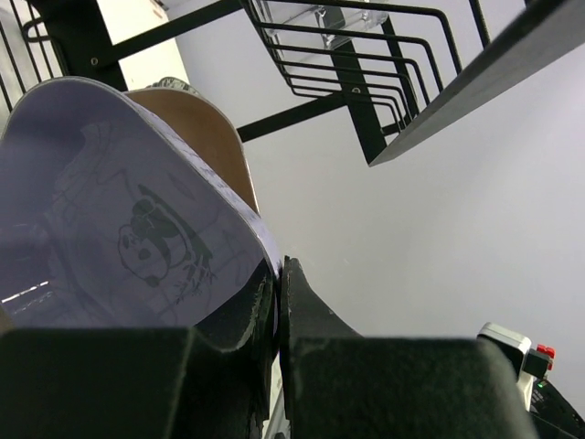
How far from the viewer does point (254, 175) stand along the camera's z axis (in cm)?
68.8

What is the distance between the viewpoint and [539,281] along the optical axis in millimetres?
639

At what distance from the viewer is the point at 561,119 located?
0.603 m

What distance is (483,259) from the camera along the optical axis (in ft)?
2.129

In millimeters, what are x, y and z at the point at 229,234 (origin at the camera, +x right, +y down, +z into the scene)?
(-31, 6, 163)

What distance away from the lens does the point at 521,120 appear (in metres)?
0.614

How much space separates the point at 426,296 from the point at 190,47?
0.657 meters

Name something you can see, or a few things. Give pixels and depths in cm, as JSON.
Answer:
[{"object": "purple plate", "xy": [137, 210], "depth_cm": 17.8}]

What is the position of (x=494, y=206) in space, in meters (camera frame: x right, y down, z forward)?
(0.354, -0.029, 0.636)

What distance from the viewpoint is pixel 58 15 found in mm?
262

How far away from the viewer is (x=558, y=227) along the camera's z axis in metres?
0.622

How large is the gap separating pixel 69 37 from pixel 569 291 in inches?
31.42

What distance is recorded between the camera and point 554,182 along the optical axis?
0.615 metres

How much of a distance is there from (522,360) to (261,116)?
0.555 metres

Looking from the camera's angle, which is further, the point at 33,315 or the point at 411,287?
the point at 411,287

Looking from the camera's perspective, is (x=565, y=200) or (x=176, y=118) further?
(x=565, y=200)

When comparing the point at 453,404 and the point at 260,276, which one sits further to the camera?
the point at 260,276

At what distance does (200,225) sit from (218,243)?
13 mm
